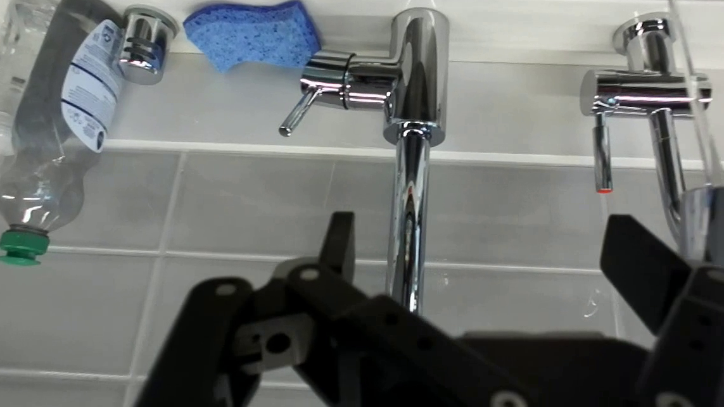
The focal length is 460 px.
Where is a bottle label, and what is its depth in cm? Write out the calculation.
Pixel: (92, 86)
Opposite edges: (66, 75), (120, 91)
Size in the image = √((120 − 66)² + (91 − 75)²) = 56 px
Real size ≈ 5.0 cm
Distance = focal length × real size ÷ size in the image = 460 × 5.0 ÷ 56 = 41.1 cm
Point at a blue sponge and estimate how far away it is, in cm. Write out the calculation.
Pixel: (238, 32)
Opposite edges: (190, 40), (316, 32)
Size in the image = √((316 − 190)² + (40 − 32)²) = 126 px
Real size ≈ 11.1 cm
Distance = focal length × real size ÷ size in the image = 460 × 11.1 ÷ 126 = 40.5 cm
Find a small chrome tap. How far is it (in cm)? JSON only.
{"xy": [396, 85], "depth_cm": 38.5}
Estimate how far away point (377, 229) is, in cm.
42.6
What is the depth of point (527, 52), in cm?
45.3
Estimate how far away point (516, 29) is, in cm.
42.3
